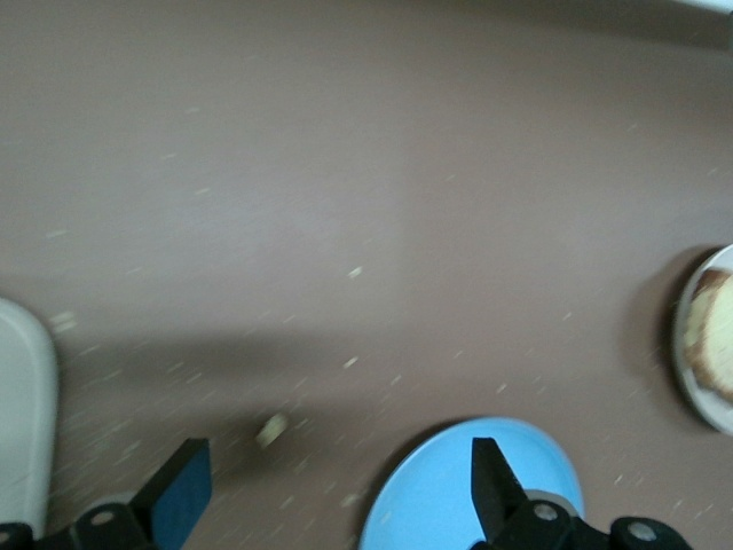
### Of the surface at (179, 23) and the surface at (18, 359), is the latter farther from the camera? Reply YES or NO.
NO.

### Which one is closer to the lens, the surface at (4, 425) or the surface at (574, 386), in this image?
surface at (4, 425)

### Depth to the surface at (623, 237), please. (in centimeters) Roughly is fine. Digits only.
43

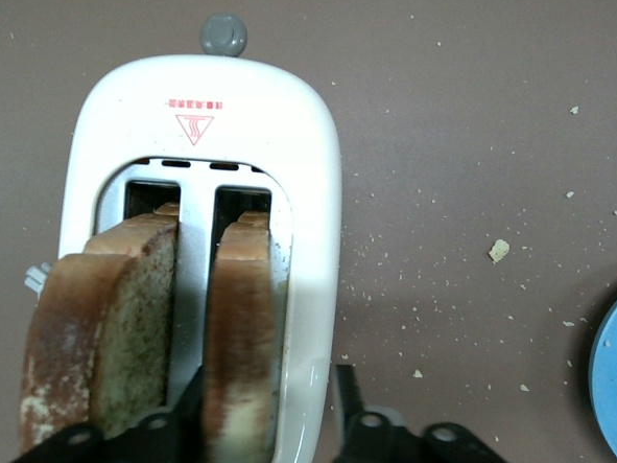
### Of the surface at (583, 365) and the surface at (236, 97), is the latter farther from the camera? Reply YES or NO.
NO.

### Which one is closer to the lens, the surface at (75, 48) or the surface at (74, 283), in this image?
surface at (74, 283)

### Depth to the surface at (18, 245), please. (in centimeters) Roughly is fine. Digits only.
34

